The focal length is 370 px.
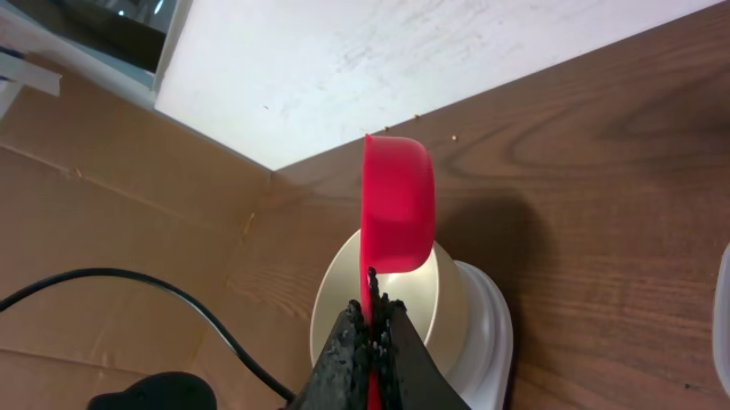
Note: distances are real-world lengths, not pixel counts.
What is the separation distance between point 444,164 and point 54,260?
0.86m

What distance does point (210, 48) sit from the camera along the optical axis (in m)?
0.60

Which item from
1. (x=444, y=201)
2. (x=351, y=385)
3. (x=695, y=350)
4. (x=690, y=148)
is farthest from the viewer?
(x=444, y=201)

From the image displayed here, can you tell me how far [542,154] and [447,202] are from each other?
121 millimetres

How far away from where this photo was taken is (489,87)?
47.8 cm

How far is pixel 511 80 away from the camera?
45.3 centimetres

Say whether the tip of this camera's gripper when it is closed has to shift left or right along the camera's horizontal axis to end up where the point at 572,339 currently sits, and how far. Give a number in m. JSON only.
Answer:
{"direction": "right", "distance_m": 0.160}

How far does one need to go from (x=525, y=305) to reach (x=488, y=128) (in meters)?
0.22

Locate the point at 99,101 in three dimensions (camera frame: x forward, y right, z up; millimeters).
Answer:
(866, -618, 239)

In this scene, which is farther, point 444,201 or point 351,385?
point 444,201

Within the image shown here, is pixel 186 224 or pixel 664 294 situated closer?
pixel 664 294

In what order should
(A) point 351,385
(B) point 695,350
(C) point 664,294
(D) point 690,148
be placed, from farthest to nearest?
(D) point 690,148 > (C) point 664,294 > (B) point 695,350 > (A) point 351,385

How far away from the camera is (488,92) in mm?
479

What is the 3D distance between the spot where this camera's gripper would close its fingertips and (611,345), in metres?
0.25

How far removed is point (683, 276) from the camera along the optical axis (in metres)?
0.24

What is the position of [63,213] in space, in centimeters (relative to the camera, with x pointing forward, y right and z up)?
(82.0, -66.8, -2.4)

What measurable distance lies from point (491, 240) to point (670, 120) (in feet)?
0.58

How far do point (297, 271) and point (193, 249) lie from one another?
0.42 metres

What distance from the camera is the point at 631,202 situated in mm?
287

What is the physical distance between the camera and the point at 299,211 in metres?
0.81

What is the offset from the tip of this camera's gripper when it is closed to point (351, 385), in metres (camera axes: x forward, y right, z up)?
(-0.030, -0.001, 0.003)

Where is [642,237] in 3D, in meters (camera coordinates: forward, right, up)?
(0.271, 0.208, -0.026)

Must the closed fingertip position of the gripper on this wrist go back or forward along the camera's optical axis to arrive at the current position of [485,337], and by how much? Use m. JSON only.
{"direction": "forward", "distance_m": 0.200}

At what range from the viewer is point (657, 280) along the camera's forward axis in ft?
0.83

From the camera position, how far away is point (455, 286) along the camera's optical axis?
291mm
